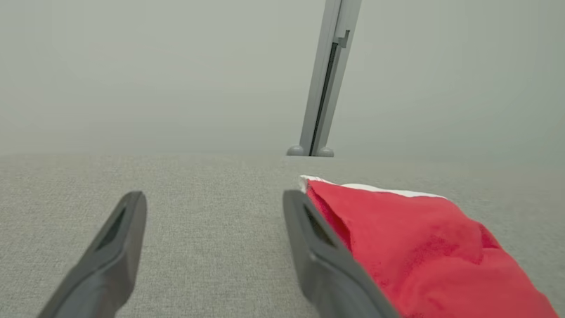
- How much distance separates the camera from the point at x=348, y=83? (Unit: cm) A rough figure will do.
- Roughly 81 centimeters.
- From the camera's viewpoint, is the point at x=463, y=174 closer in than the point at x=126, y=261? Yes or no?
- No.
- Compare the depth of the point at x=391, y=285 and the point at x=222, y=276. Which is farther?
- The point at x=222, y=276.
